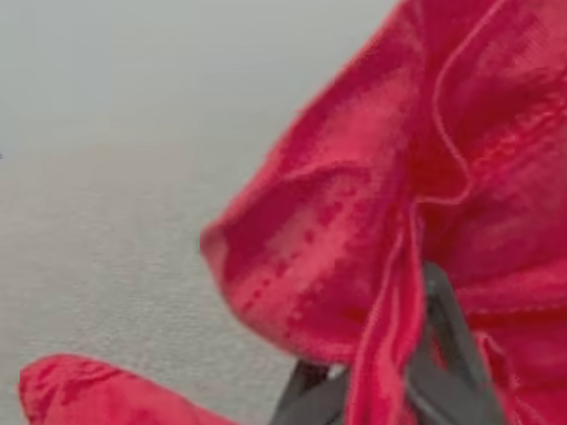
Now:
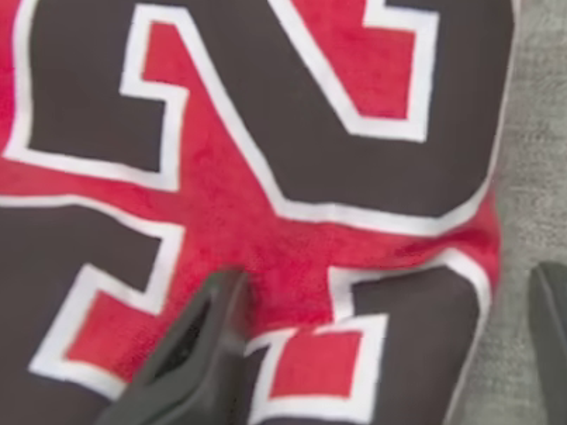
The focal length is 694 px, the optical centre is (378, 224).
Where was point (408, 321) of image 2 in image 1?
out of view
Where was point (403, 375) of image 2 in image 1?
out of view
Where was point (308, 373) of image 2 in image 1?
out of view
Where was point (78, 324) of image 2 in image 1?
out of view
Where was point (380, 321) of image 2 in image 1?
out of view
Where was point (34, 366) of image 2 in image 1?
out of view
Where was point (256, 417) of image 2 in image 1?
out of view
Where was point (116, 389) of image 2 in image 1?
out of view
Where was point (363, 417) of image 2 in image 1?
out of view
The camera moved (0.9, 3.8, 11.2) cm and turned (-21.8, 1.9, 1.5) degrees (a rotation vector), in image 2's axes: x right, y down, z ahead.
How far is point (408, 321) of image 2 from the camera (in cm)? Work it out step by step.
In image 1: out of view, so can't triangulate
Depth by eye ≈ 9.0 cm
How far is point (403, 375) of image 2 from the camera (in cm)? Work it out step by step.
In image 1: out of view, so can't triangulate
Depth by eye ≈ 8.6 cm
